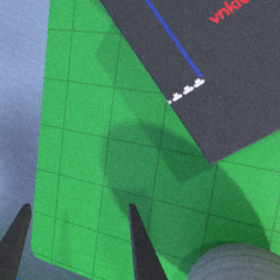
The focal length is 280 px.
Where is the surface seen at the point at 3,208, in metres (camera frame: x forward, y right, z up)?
(0.229, -0.115, -0.057)

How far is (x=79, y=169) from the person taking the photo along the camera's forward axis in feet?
0.67

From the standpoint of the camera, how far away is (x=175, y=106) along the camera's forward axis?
0.12 meters

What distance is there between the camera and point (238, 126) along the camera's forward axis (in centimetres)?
11.2

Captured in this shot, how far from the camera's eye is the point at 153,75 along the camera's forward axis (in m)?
0.11

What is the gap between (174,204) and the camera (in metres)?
0.20

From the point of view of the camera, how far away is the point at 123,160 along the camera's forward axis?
0.20 meters

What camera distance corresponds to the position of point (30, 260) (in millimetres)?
233

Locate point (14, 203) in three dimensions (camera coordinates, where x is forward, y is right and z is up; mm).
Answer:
(226, -104, -52)

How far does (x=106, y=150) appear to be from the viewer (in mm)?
197
